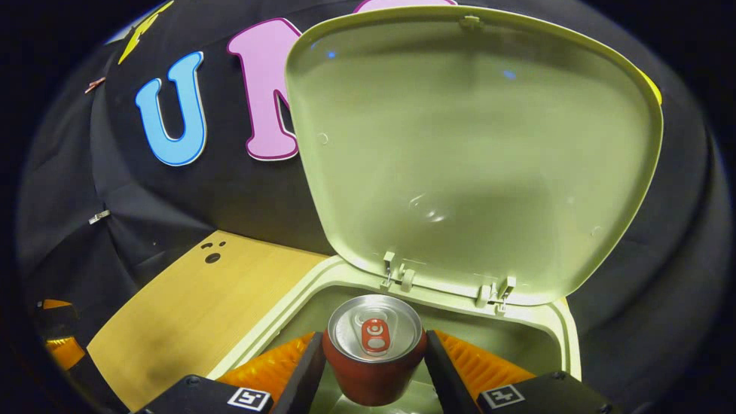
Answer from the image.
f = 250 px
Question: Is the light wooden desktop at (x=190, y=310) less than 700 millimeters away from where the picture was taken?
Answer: Yep.

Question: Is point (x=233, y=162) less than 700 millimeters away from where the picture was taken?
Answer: Yep.

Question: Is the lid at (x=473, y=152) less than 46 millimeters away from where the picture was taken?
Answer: Nope.

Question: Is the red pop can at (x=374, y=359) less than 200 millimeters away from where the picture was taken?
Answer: Yep.

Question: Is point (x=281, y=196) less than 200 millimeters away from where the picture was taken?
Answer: Nope.

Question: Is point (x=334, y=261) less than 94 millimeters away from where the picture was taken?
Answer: Nope.

